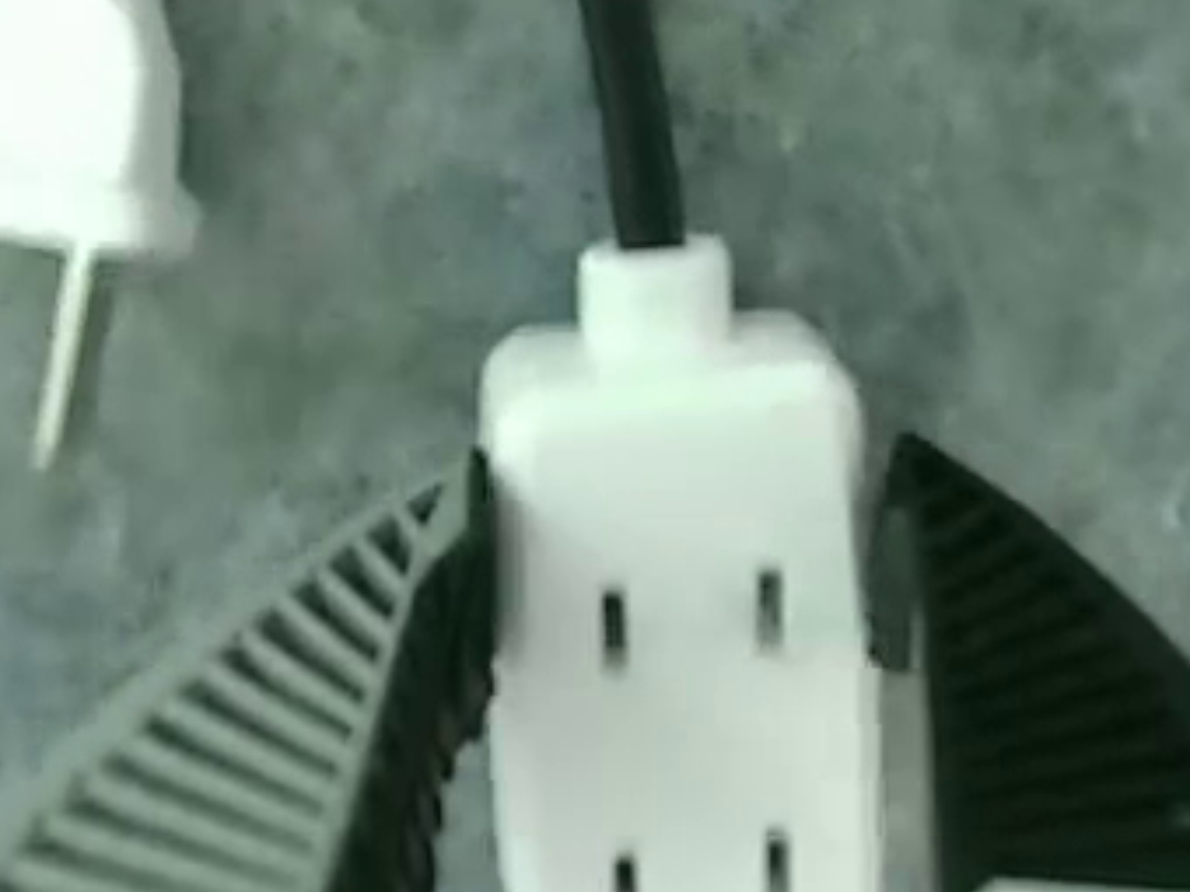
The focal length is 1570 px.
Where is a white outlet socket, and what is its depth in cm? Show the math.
Position in the image: (677, 725)
Edge pixels: (497, 623), (864, 598)
Size in pixels = √((864 - 497)² + (623 - 598)²) = 368 px
Physical size ≈ 2.7 cm
Depth = focal length × physical size / size in pixels = 1570 × 2.7 / 368 = 11.5 cm
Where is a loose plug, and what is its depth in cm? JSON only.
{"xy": [12, 117], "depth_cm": 10.7}
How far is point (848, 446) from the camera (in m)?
0.116
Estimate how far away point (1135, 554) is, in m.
0.146
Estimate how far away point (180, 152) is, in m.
0.123
